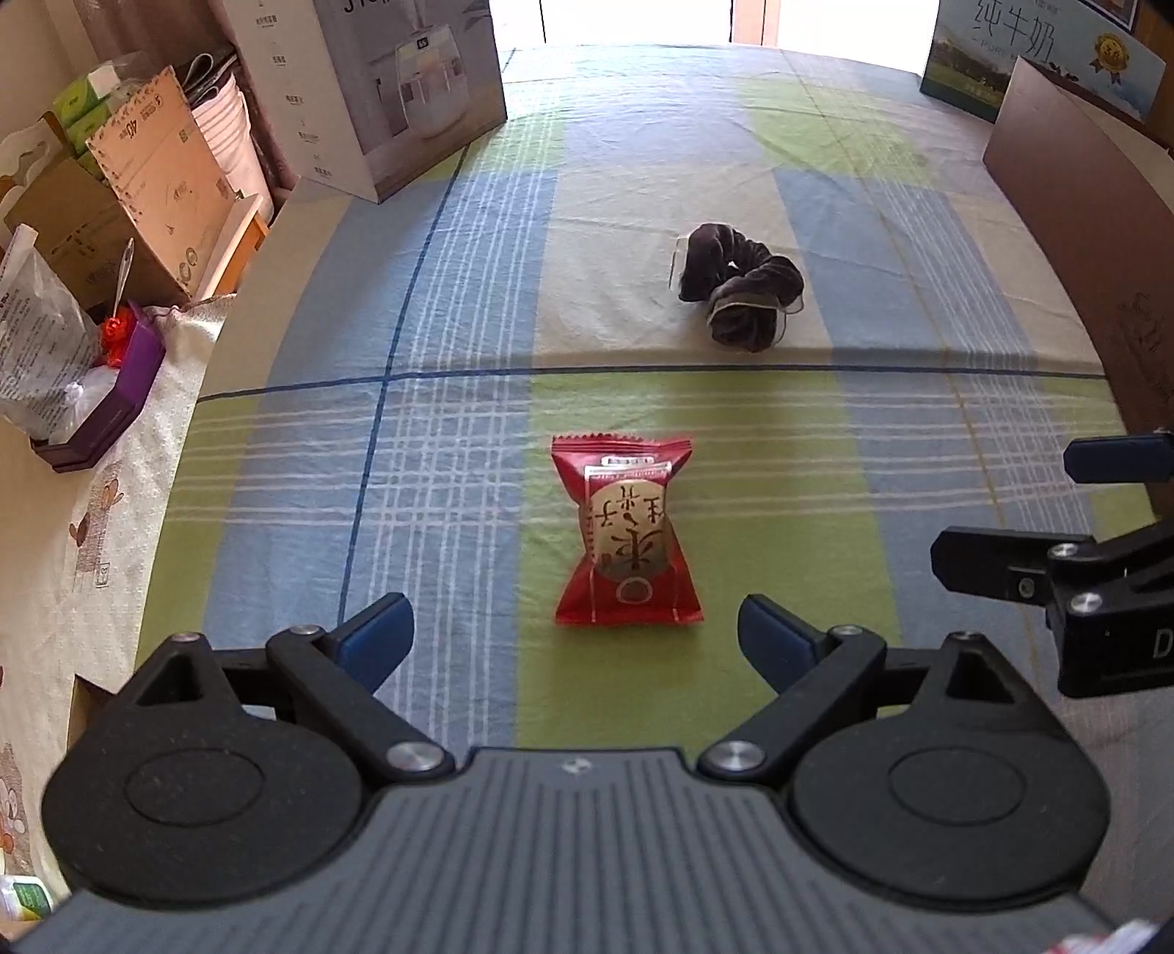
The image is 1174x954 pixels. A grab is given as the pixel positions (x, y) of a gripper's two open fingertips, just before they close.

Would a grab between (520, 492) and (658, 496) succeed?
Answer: No

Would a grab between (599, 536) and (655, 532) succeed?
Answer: No

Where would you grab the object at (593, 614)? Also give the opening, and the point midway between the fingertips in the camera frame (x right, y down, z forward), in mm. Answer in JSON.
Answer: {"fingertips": [[545, 538], [707, 531]], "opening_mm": 59, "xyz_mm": [18, 25, 197]}

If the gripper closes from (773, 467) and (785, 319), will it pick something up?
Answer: No

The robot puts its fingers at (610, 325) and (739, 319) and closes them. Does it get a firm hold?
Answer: No

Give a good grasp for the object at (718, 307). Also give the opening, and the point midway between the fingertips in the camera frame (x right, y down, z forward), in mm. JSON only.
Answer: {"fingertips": [[658, 291], [815, 329]], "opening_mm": 76, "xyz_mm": [75, -74, 240]}

